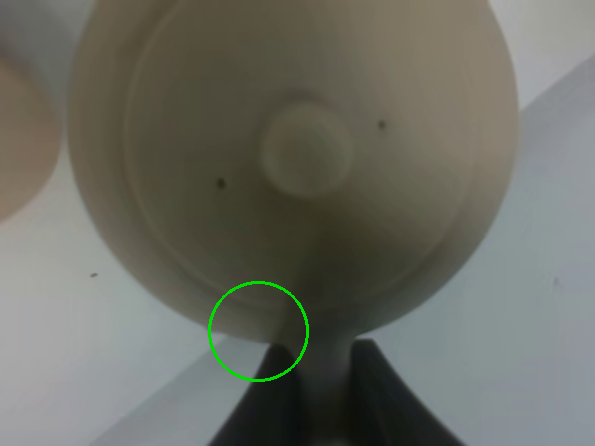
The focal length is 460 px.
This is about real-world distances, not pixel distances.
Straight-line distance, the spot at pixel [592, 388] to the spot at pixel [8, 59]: 47 cm.
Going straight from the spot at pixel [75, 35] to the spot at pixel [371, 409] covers 16 cm.
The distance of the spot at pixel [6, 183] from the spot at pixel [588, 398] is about 46 cm.
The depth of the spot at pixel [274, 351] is 11 cm.
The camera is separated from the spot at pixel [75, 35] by 17 cm.
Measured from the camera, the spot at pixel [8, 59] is 16 cm away.
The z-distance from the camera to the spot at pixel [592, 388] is 40 cm.
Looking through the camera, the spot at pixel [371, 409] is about 8 cm away.
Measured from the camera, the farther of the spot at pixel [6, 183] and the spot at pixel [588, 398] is the spot at pixel [588, 398].
